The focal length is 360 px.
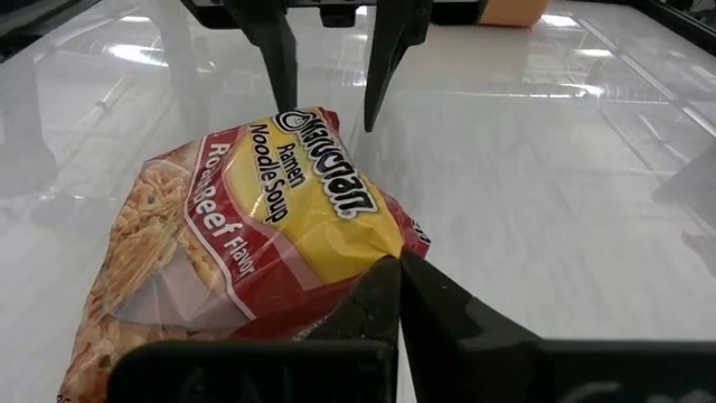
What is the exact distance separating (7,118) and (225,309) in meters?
0.255

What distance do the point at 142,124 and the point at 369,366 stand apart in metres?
0.268

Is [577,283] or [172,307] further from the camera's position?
[577,283]

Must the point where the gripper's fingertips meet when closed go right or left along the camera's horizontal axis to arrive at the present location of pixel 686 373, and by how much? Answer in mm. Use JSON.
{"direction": "right", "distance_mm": 21}

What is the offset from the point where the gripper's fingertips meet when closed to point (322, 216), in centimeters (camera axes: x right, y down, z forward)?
(-2.2, -1.4, 0.4)

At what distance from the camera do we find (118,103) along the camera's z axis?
0.262m

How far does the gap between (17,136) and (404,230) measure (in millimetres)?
261

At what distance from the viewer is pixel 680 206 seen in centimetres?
23.6

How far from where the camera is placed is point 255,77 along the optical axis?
0.308 metres

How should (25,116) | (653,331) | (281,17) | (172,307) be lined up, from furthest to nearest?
(25,116) → (281,17) → (653,331) → (172,307)

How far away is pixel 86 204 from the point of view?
0.192 m

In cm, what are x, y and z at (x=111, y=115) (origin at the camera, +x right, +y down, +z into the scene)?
(-17.3, -6.1, 25.1)

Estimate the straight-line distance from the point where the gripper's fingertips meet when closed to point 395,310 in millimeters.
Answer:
41

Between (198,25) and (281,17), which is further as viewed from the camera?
(198,25)

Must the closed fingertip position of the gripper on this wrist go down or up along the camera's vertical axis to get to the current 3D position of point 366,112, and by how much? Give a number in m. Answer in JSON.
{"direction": "up", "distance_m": 0.069}

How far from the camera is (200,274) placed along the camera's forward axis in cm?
10.7

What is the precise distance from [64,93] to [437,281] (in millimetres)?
315

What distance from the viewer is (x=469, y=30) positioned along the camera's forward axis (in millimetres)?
432

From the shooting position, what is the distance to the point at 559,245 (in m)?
0.202

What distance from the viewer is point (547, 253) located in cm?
19.7

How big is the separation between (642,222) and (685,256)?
28mm

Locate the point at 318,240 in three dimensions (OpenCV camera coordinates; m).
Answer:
(-0.012, 0.011, 0.107)

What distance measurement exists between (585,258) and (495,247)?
1.98 inches

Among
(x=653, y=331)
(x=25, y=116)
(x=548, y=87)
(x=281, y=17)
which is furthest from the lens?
(x=548, y=87)

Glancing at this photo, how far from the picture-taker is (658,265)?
0.198m

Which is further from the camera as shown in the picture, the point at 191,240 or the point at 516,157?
the point at 516,157

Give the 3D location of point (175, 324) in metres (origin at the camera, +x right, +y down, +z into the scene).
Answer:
(-0.051, 0.034, 0.100)
